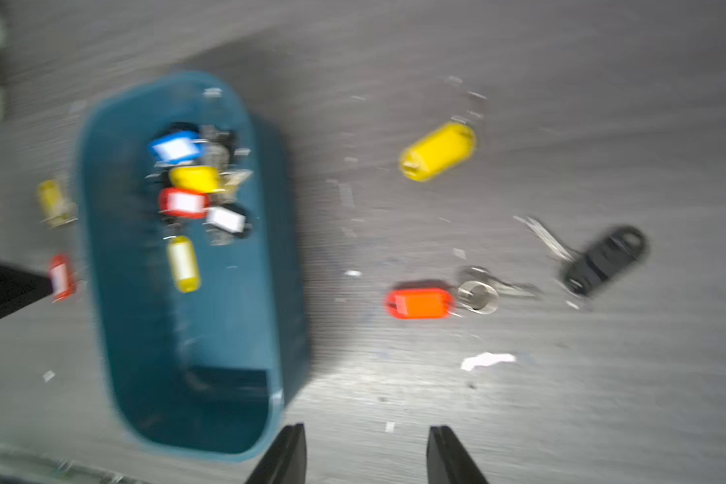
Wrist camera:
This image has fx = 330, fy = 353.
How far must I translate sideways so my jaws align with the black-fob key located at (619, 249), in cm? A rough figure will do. Right by 14 centimetres.
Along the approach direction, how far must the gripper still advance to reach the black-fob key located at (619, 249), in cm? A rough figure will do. 12 centimetres.
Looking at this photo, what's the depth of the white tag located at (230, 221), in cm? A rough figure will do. 28 centimetres.
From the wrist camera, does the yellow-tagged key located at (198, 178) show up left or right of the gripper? Left.
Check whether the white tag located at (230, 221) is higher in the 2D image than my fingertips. Yes.
